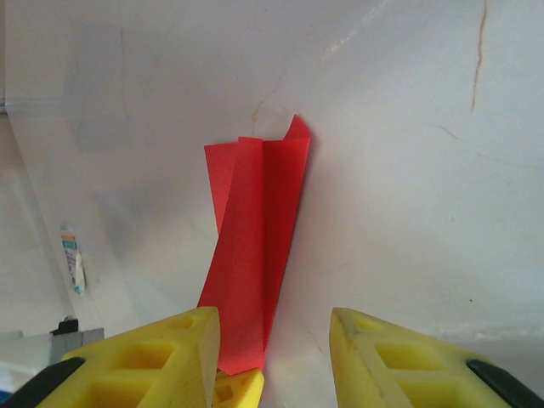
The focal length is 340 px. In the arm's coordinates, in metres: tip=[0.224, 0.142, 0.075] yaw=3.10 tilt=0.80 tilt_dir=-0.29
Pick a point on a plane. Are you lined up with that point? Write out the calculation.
Plane: at (256, 239)
Spot straight below the gripper: (387, 253)
Offset right in the picture ~ -0.067 m
Offset up in the picture ~ -0.010 m, after correcting for the viewing angle (in raw pixels, the point is above the landing spot)
Picture right, in the arm's axes = (cos(yaw), sin(yaw)) = (cos(3.10), sin(3.10)) = (-0.999, 0.042)
Picture up, in the arm's axes = (-sin(yaw), cos(yaw)) = (-0.042, -0.999)
Move = offset right * picture right + offset up * picture up = -0.067 * (-0.999, 0.042) + (-0.010) * (-0.042, -0.999) = (0.067, 0.007) m
New position = tip + move = (0.224, 0.142) + (0.067, 0.007) = (0.291, 0.149) m
Distance to move = sqrt(0.067**2 + 0.007**2) = 0.067 m
Lined up (within 0.02 m)? 0.067 >= 0.02, so no
